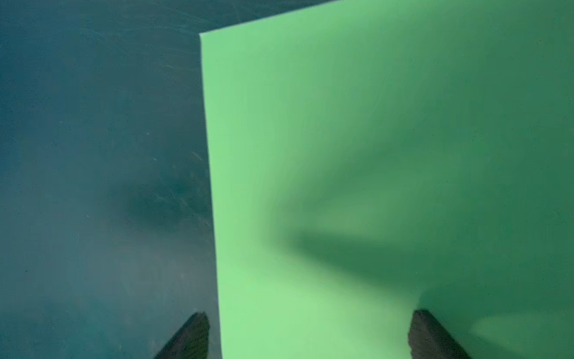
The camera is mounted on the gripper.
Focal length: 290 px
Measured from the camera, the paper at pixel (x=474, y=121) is 7.6 cm away.
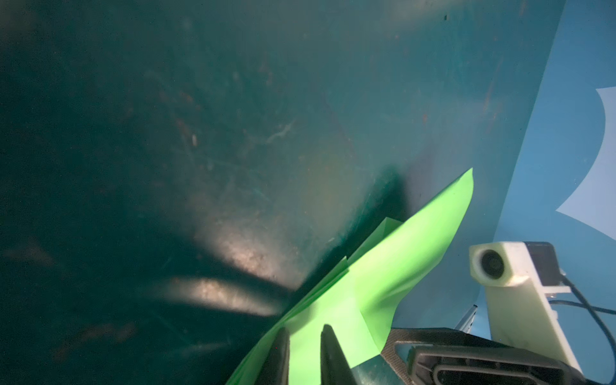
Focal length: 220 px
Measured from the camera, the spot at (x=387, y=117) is 11.0 cm away.
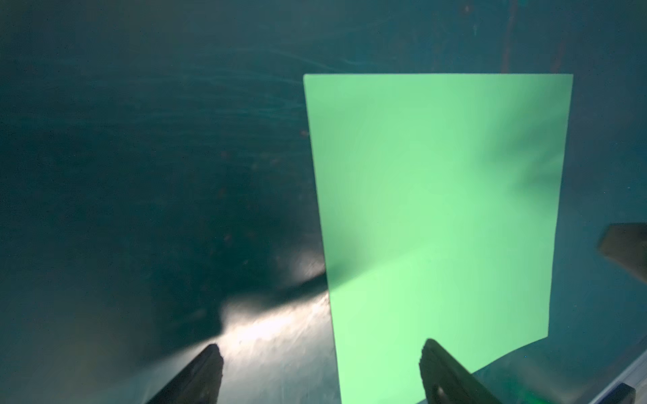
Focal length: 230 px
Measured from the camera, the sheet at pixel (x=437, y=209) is 13.8 cm away.
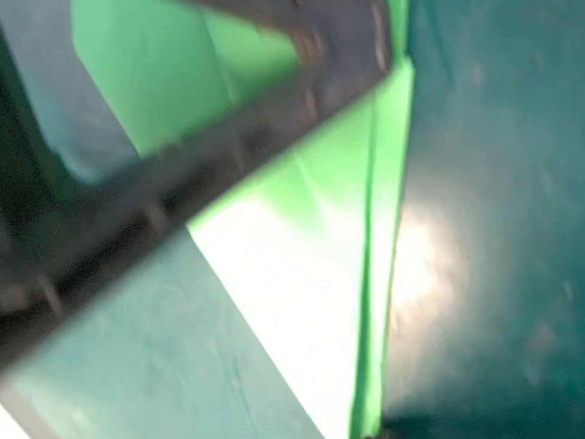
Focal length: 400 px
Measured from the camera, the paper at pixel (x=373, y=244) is 8.4 cm away.
